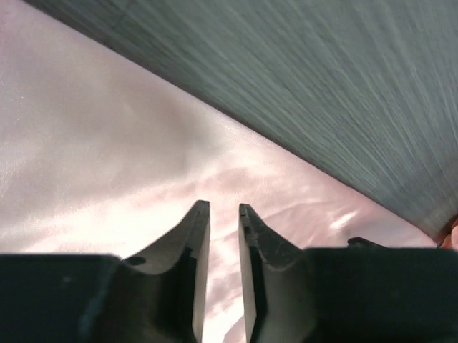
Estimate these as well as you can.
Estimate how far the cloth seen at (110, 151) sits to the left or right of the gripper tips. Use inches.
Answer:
left: 2.2in
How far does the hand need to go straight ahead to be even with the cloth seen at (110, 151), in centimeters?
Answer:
1.7cm
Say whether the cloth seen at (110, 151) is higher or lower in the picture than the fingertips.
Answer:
higher
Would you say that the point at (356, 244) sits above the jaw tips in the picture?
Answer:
no
